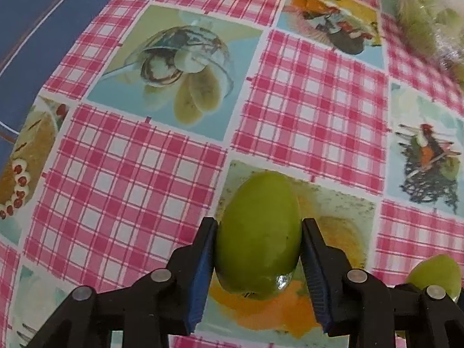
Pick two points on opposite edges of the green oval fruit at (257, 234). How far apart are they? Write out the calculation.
True size: about 3.3 cm
Edge pixels: (218, 229), (300, 240)
Size in pixels = sqrt((300 - 218)^2 + (240 - 229)^2) = 83 px
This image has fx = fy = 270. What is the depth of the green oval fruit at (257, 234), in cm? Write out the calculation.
Distance from the camera = focal length * true size / size in pixels = 270 * 3.3 / 83 = 10.7 cm
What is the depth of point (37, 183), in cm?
14.9
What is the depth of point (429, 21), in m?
0.216
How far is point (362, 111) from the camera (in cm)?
21.9
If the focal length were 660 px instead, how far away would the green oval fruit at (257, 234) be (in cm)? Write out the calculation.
Distance from the camera = focal length * true size / size in pixels = 660 * 3.3 / 83 = 26.2 cm
